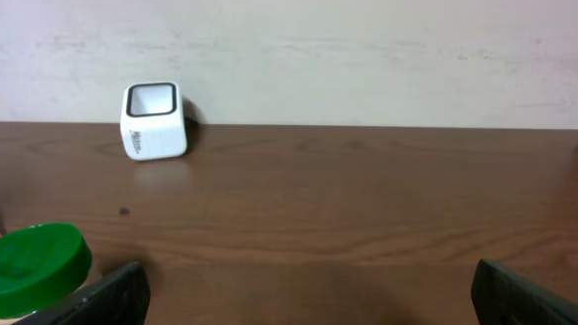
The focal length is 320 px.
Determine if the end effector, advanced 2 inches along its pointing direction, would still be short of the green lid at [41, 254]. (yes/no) yes
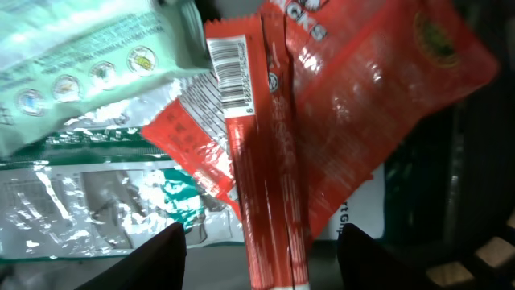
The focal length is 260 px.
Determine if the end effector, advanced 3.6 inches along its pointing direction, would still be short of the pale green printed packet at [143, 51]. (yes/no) no
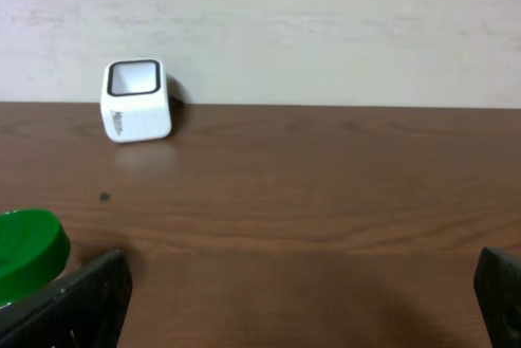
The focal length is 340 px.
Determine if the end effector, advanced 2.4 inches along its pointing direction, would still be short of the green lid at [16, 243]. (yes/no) yes
